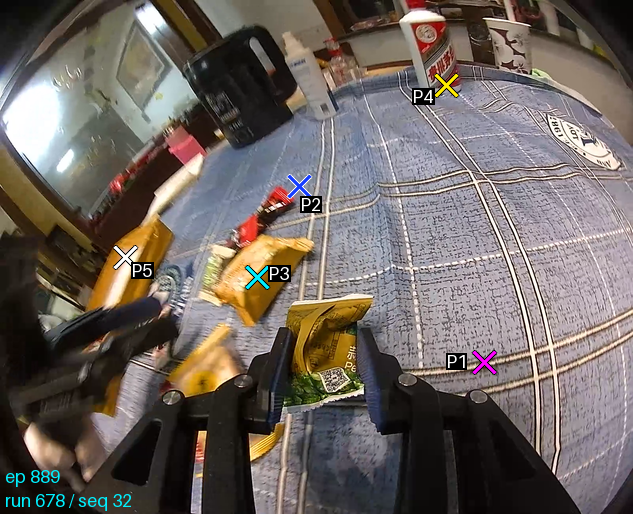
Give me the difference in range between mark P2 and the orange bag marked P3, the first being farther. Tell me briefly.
Estimated 0.092 meters.

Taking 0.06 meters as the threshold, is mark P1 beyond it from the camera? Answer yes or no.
yes

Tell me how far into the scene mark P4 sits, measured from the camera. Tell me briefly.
Looks like 0.267 meters.

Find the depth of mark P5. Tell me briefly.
0.423 meters from the camera.

